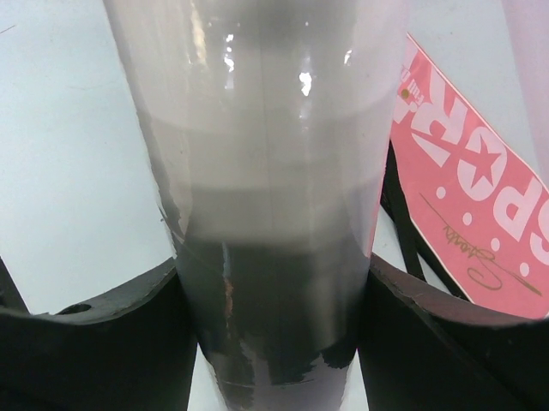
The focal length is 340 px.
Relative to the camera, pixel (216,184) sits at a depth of 6 centimeters.
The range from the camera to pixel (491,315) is 7 centimeters.
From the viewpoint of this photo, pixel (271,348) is 9 centimeters away.
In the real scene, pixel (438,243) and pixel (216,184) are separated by 43 centimeters, point to point.
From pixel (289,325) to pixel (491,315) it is 4 centimeters.
